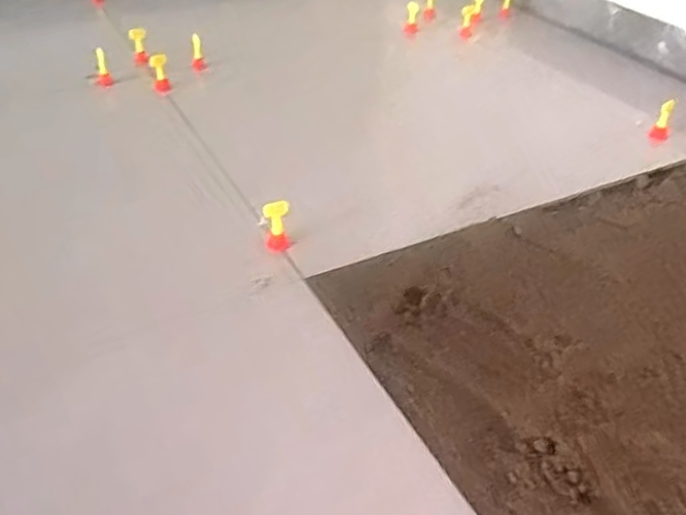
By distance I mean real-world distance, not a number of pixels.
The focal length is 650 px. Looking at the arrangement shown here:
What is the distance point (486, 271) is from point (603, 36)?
1204 mm

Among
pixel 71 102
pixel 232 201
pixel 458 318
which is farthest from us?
pixel 71 102

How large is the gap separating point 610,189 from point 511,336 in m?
0.477

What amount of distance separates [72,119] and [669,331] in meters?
1.252

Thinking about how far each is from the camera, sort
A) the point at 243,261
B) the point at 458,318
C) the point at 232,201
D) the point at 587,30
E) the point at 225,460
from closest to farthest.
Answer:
the point at 225,460, the point at 458,318, the point at 243,261, the point at 232,201, the point at 587,30

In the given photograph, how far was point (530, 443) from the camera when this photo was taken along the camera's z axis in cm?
71.3

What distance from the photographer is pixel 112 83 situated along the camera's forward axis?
1511mm

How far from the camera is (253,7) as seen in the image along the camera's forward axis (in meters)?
1.969

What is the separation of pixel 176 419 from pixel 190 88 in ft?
3.060

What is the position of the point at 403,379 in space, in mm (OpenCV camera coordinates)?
(72, 146, 783)

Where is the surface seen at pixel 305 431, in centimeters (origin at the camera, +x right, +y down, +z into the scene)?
(-4.4, 20.2, 76.0)

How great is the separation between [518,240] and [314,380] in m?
0.417

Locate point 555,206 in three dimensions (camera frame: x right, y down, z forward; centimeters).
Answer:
(35.9, -8.6, 110.4)

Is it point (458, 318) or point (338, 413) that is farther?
point (458, 318)

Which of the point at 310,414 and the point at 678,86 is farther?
the point at 678,86

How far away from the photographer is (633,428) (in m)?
0.736

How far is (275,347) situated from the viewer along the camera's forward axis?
33.93 inches

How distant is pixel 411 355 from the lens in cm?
81.6

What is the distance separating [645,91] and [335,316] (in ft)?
4.586

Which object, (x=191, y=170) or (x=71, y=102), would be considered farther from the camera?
(x=71, y=102)

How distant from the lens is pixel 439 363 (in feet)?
2.647

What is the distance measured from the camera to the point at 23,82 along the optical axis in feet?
5.127

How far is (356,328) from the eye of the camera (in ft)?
2.802
